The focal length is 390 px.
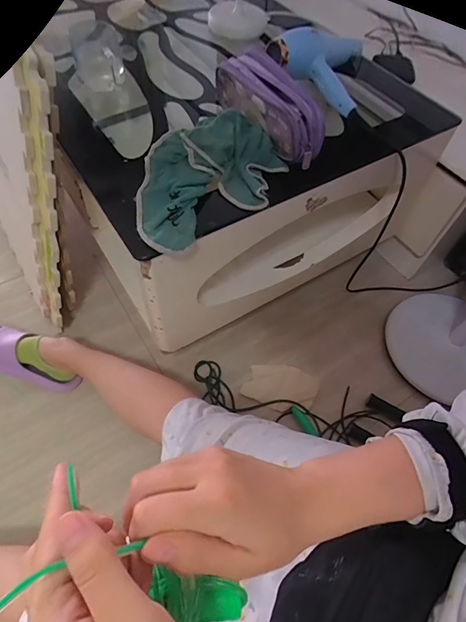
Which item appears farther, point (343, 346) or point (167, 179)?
point (343, 346)

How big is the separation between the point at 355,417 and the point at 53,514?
734 mm

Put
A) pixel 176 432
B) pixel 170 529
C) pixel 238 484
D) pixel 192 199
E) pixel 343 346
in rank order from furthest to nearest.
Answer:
pixel 343 346, pixel 176 432, pixel 192 199, pixel 238 484, pixel 170 529

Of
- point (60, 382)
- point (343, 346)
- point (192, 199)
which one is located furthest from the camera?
point (343, 346)

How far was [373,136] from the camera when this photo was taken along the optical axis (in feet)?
2.266

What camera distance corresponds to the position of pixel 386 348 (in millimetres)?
941

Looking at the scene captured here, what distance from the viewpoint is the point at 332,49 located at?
0.711 meters

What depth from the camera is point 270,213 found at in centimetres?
70.0

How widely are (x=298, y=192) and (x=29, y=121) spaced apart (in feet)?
1.419

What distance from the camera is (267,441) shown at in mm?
535

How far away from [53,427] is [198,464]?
688mm

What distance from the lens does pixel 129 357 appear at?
91.2 cm

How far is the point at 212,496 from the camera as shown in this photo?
0.210 metres

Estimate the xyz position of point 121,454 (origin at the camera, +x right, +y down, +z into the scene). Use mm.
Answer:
(-229, 293, 789)

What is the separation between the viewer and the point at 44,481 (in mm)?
750

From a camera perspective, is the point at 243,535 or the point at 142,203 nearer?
the point at 243,535

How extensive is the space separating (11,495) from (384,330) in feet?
2.887

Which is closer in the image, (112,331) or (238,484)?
(238,484)

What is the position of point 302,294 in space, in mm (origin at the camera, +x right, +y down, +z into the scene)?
(170, -41, 943)

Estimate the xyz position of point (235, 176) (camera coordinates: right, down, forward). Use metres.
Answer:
(0.003, -0.208, 0.595)

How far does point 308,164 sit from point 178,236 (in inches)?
9.48

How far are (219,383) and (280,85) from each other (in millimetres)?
583

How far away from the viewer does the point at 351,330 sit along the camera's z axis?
93.9 centimetres
